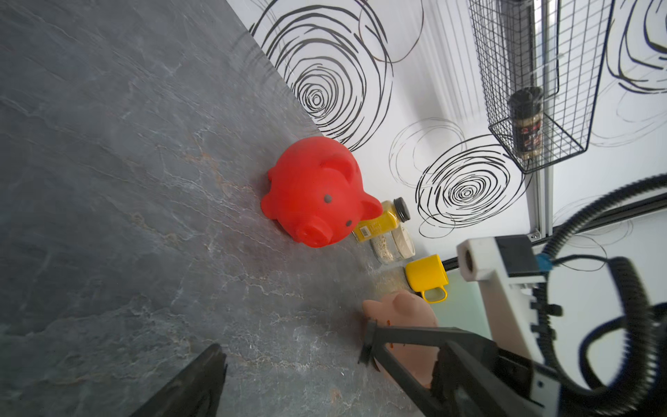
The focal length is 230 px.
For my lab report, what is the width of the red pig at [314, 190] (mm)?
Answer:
100
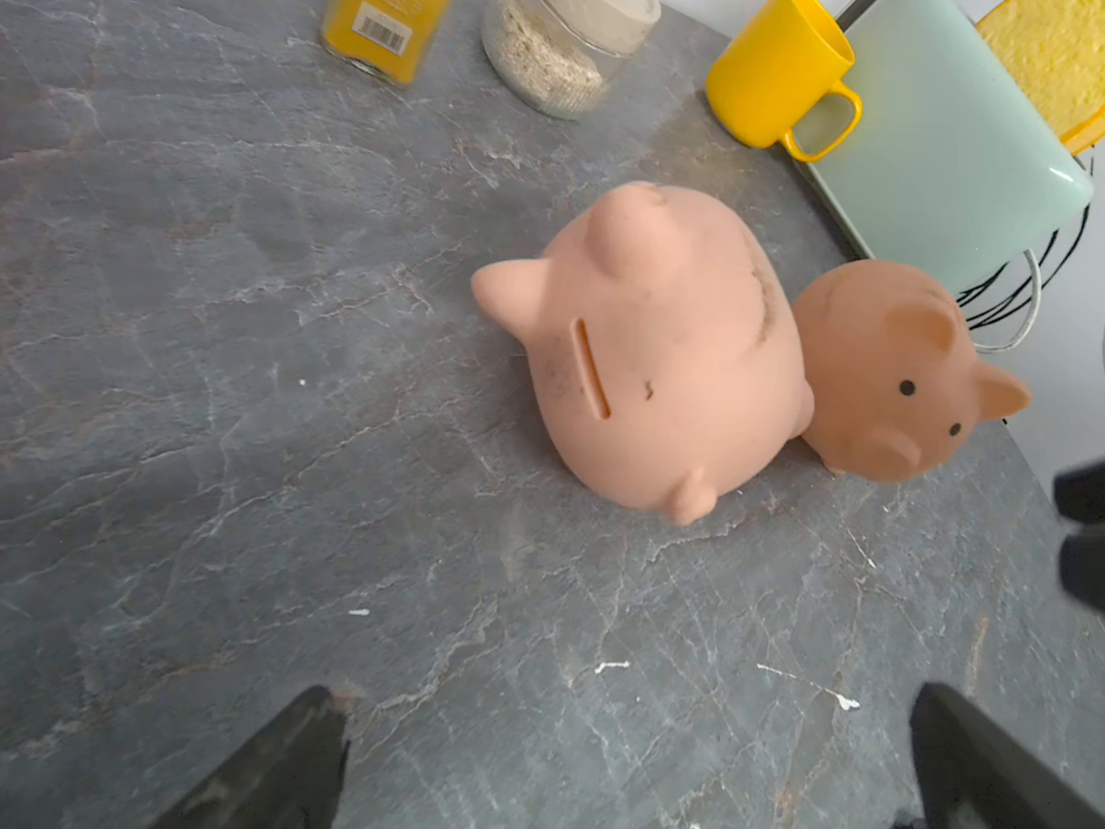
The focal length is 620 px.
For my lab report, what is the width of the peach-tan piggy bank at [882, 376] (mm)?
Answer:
99
